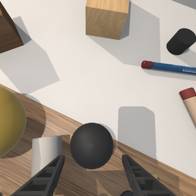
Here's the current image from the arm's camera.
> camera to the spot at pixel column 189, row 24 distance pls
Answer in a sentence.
The spot at pixel column 189, row 24 sits about 0.196 m away.
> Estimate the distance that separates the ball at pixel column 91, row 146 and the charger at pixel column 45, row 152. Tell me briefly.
Best guess: 0.037 m.
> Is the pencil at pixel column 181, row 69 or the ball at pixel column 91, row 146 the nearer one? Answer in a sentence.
The ball is nearer.
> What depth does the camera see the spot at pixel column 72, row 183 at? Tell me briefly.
Around 0.120 m.
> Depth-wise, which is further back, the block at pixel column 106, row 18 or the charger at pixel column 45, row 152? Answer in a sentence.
The block is deeper.
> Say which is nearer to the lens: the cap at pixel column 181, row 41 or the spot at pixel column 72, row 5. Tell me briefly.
the cap at pixel column 181, row 41
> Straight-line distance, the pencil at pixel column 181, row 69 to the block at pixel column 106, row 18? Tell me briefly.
~0.114 m
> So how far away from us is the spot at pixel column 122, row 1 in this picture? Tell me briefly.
Looks like 0.142 m.
